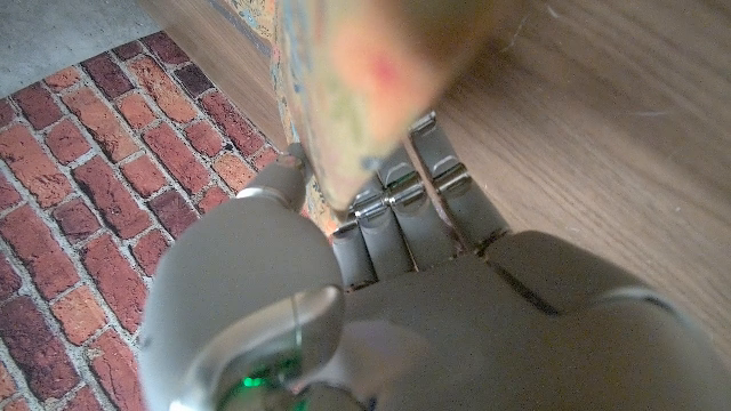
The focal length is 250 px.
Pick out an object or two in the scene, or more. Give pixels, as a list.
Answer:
- blurred paper (366,69)

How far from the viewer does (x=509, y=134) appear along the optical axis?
17.4 cm

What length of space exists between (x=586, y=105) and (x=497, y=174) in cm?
7.3

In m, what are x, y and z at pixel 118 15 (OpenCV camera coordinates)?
(-0.605, -0.452, 0.638)

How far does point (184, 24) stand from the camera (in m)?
0.511

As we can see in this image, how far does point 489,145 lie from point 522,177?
32mm

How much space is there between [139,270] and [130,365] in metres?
0.148

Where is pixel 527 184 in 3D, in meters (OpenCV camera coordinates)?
(0.123, -0.019, 0.188)

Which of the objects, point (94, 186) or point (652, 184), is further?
point (94, 186)

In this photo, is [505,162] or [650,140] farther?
[505,162]

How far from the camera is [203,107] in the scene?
1.974ft

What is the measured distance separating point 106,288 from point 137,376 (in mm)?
155

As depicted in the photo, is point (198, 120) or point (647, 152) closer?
point (647, 152)

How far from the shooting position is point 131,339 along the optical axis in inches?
17.32

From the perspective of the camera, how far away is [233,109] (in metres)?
0.611

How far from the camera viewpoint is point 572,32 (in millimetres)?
120

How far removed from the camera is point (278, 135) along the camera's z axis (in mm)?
527

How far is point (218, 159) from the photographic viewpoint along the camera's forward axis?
1.859ft
